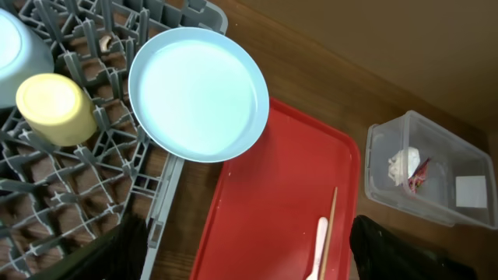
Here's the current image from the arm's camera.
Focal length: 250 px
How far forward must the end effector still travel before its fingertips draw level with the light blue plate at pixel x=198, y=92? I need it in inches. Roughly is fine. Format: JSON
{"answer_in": 10}

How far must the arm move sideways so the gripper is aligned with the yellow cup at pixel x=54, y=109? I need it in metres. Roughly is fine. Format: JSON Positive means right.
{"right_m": -0.20}

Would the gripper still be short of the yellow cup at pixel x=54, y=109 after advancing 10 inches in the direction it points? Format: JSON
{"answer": false}

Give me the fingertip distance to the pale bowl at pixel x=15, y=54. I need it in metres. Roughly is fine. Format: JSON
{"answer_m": 0.33}

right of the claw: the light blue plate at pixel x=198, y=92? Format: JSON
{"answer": false}

